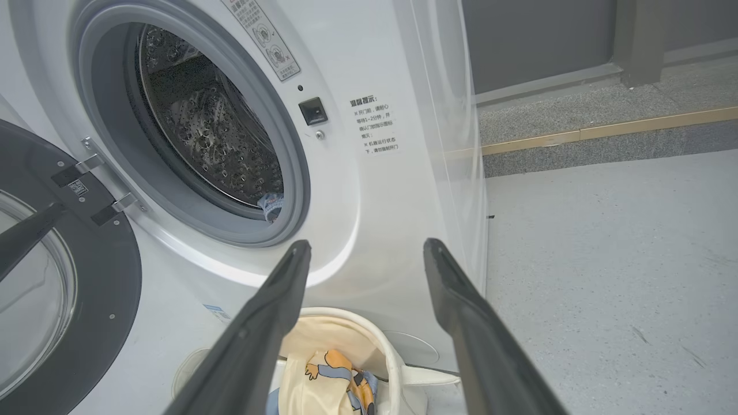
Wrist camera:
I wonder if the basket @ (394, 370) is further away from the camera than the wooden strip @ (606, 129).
no
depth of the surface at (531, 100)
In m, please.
0.988
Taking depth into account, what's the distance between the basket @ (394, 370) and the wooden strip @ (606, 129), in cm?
86.8
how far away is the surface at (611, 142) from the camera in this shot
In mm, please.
776
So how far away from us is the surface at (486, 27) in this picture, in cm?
93.3
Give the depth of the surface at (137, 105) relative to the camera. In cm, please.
42.4
